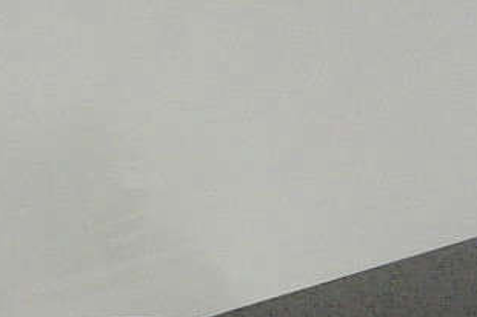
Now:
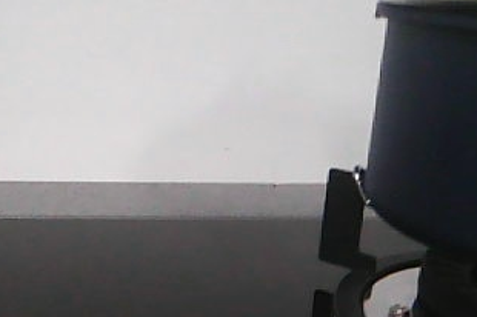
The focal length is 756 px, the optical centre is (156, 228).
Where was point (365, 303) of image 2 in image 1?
out of view
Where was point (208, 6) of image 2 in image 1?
out of view
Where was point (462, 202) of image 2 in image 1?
out of view
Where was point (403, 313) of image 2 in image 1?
out of view
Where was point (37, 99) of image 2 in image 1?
out of view
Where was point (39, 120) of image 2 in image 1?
out of view
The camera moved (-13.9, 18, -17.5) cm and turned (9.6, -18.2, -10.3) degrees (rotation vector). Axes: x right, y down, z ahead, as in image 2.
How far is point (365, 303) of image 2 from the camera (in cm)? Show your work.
Same point in image 1: out of view, so can't triangulate
Depth ≈ 35.0 cm
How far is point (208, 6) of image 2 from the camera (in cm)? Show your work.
Same point in image 1: out of view, so can't triangulate
Depth ≈ 52.8 cm
